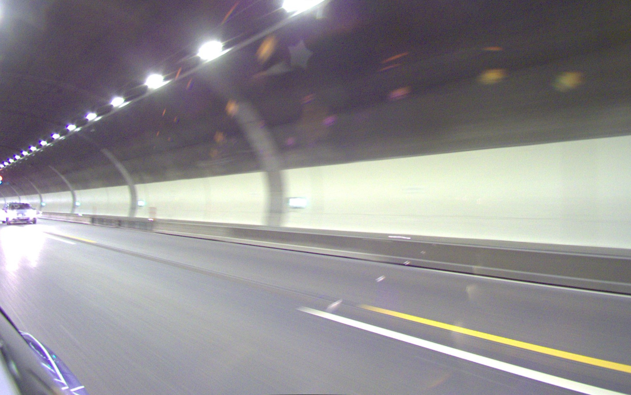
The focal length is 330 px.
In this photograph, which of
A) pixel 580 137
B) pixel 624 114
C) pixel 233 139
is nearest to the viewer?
pixel 624 114

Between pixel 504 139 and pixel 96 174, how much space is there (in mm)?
38256

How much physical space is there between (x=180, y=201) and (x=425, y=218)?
1926 centimetres

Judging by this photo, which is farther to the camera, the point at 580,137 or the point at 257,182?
the point at 257,182

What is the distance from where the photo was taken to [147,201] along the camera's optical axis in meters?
29.2

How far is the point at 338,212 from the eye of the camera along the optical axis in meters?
15.1

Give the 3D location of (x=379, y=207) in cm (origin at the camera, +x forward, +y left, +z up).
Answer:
(1376, -290, -47)

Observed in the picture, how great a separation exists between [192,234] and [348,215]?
6.66m

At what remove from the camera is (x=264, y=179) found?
18.6 m

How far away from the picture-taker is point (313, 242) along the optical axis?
8.98m

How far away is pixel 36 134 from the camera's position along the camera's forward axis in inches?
1218

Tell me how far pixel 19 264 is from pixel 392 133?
1192 centimetres

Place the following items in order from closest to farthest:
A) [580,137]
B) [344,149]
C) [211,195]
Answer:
[580,137] → [344,149] → [211,195]

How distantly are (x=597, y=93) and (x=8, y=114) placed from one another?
35.0 meters

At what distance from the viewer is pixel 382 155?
13.4 m

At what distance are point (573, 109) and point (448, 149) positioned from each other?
360 cm

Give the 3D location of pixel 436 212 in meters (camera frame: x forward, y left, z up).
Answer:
(12.17, -4.67, -0.58)

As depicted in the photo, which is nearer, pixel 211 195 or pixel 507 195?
pixel 507 195

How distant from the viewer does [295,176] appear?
16924 millimetres

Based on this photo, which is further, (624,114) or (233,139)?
(233,139)

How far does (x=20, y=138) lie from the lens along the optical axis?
33.5 m

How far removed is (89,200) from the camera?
1572 inches

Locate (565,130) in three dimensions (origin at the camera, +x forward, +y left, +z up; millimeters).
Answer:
(9433, -7342, 1837)
